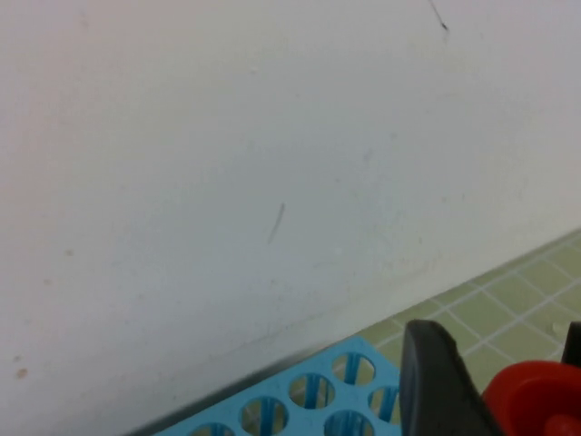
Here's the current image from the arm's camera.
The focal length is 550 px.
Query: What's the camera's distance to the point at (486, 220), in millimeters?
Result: approx. 466 millimeters
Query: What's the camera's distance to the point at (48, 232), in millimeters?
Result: approx. 254 millimeters
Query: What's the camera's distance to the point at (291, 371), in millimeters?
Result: approx. 349 millimeters
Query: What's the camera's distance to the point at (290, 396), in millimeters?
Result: approx. 346 millimeters
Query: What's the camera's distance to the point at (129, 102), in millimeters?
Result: approx. 244 millimeters
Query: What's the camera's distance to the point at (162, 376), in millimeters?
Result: approx. 342 millimeters
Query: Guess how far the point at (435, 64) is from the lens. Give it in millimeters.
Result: approx. 337 millimeters
